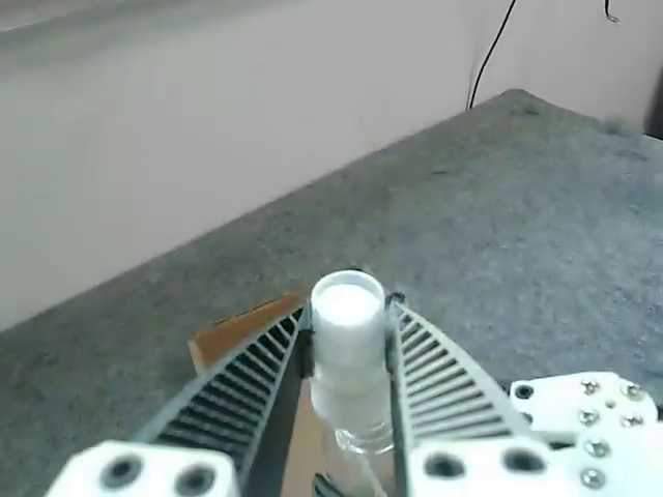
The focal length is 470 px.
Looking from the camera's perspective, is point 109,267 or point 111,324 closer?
point 111,324

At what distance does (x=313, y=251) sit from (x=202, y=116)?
17.0 cm

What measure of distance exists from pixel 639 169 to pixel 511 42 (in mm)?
268

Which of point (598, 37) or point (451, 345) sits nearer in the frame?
point (451, 345)

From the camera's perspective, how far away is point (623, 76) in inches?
35.65

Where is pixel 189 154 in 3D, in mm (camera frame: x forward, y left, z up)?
(467, 141, 92)

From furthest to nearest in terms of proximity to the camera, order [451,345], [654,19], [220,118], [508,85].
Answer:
[654,19] → [508,85] → [220,118] → [451,345]

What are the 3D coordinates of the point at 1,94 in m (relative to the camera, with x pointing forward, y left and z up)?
(0.354, 0.250, 0.116)

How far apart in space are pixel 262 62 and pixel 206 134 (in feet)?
0.297

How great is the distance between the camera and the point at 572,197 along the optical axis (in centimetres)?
49.9

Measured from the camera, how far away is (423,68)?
597mm

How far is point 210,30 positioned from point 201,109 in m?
0.071

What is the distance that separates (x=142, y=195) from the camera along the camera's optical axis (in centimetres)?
45.7

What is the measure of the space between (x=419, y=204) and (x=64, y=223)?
351 millimetres

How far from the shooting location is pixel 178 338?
0.405 meters

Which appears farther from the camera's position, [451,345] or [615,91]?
[615,91]

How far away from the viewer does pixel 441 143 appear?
60.7 cm

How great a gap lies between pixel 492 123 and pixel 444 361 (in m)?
0.596

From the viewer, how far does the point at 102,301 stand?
0.446 meters

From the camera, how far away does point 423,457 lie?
75 millimetres

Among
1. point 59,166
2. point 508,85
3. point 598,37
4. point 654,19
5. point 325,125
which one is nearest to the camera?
point 59,166

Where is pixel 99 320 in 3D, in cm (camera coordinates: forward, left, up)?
(42.9, 21.1, -6.7)

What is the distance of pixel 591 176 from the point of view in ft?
1.718
